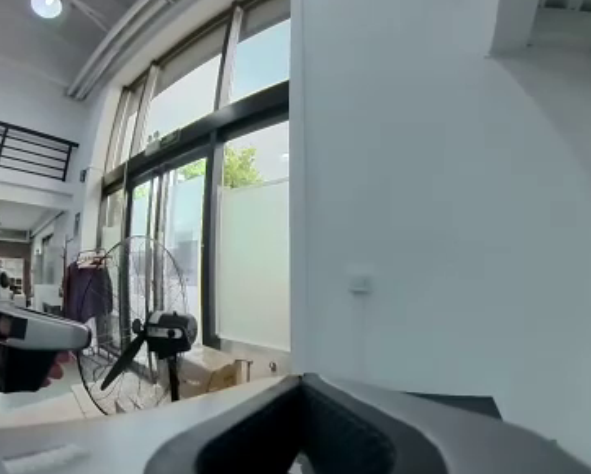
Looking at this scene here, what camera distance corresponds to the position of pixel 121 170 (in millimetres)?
2987

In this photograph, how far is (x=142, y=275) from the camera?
8.268 ft

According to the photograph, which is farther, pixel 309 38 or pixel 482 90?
pixel 309 38

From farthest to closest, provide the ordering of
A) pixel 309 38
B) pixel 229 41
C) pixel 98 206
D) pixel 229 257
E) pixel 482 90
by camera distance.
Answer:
pixel 98 206
pixel 229 41
pixel 229 257
pixel 309 38
pixel 482 90

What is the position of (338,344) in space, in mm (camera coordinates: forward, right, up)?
(1122, 211, -517)

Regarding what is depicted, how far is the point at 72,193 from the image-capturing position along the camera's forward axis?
3.428m

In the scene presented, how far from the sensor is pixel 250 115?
187.5 centimetres

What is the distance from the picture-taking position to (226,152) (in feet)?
6.955

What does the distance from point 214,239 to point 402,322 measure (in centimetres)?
155.9

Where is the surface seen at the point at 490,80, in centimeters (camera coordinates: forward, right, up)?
(90.8, 92.3, 76.7)

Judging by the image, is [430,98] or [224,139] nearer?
[430,98]

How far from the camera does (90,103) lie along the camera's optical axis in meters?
3.722

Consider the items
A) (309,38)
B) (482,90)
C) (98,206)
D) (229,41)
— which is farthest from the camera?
(98,206)

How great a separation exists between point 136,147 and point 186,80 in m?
1.122

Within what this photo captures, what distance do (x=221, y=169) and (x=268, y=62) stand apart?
1.045m

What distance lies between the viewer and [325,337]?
3.795ft

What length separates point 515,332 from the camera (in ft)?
2.526

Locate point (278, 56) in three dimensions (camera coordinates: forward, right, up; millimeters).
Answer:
(1930, -150, 1582)

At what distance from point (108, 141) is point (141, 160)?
5.168ft

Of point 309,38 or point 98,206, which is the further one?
point 98,206

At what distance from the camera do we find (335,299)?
1.161 metres

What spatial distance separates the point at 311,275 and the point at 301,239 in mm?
193

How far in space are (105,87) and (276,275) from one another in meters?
4.739
